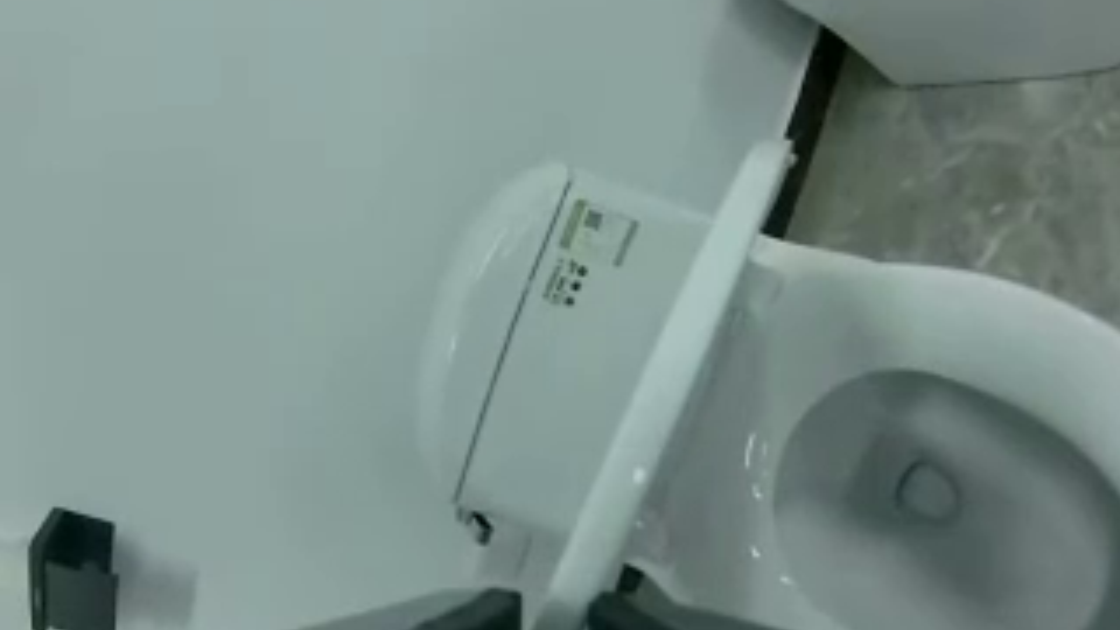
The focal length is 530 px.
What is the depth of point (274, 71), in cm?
63.0
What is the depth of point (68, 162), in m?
0.55
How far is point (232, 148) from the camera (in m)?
0.63
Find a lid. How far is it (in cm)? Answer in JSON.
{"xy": [484, 288], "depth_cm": 51.6}
